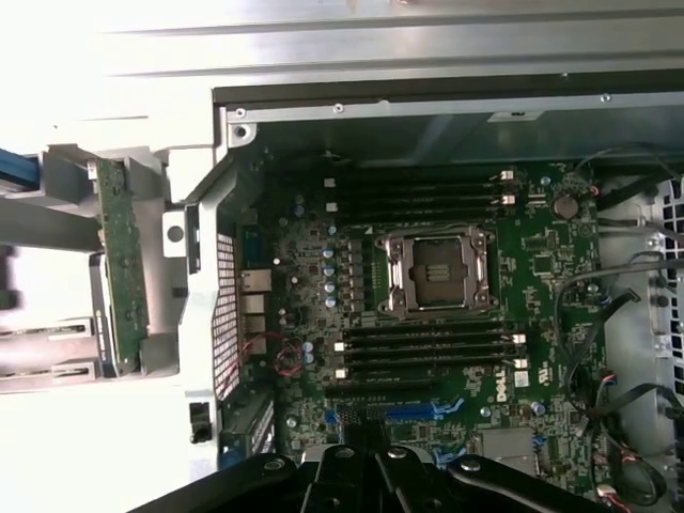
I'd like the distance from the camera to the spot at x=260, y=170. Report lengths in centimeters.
It's roughly 29 centimeters from the lens.
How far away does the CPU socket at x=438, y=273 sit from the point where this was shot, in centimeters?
Somewhere near 36 centimeters.
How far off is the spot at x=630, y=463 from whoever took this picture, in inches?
14 inches, roughly.
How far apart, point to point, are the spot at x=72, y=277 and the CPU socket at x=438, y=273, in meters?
Around 0.32 meters.
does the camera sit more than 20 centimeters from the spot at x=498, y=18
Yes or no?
yes
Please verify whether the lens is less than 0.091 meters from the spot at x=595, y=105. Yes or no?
no
